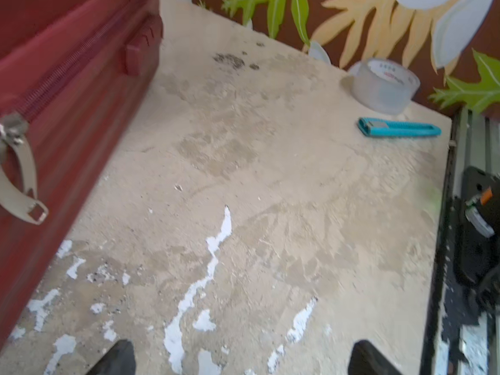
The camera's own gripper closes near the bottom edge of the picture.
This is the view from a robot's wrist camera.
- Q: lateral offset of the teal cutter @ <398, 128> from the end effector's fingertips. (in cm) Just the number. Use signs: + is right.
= 23.5
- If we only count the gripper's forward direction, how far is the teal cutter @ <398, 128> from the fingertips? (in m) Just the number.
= 0.364
